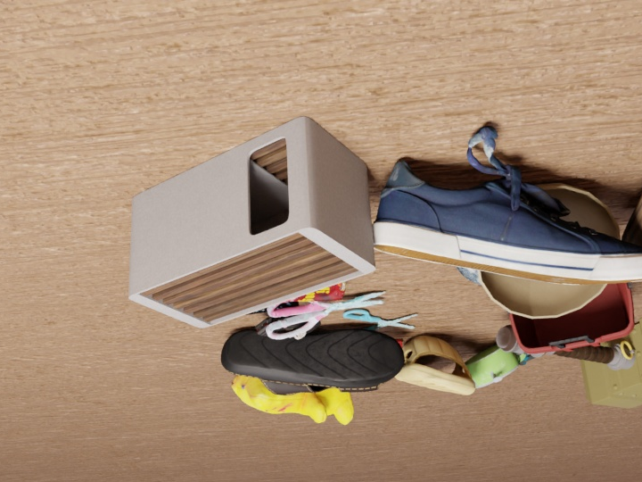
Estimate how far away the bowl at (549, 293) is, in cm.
89.5
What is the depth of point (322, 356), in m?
1.17
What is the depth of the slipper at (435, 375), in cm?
127.8
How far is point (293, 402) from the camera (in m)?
1.32
